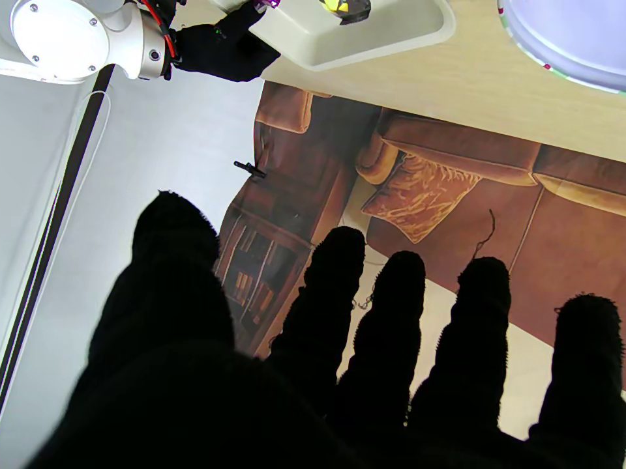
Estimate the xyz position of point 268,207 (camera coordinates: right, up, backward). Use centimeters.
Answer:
(-12.0, 7.4, -97.5)

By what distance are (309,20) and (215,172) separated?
70.3cm

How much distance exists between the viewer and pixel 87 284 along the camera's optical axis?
3.250ft

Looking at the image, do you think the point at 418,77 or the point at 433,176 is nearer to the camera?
the point at 418,77

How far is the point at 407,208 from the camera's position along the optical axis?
0.942 metres

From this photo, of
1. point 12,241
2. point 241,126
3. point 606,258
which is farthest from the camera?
point 241,126

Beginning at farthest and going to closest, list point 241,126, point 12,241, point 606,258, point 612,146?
point 241,126
point 12,241
point 606,258
point 612,146

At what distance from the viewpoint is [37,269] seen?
0.890 m

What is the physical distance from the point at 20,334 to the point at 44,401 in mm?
253

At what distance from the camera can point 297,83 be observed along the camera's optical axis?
2.844 feet

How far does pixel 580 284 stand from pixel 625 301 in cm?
7.0

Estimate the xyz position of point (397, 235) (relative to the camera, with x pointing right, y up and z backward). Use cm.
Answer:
(22.8, -0.2, -95.0)

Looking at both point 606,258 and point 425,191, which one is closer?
point 606,258

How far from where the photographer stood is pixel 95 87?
2.776 ft

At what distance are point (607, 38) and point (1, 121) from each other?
998mm

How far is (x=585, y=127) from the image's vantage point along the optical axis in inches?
17.13

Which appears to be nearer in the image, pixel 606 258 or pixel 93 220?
pixel 606 258

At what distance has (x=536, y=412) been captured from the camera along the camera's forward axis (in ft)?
2.098

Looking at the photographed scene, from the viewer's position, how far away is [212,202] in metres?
1.105

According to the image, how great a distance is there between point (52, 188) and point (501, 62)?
0.953 meters

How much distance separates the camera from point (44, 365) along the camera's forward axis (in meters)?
0.995

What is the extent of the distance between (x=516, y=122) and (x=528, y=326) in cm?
40.2

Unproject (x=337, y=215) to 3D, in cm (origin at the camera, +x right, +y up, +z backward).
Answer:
(6.6, 4.9, -93.6)
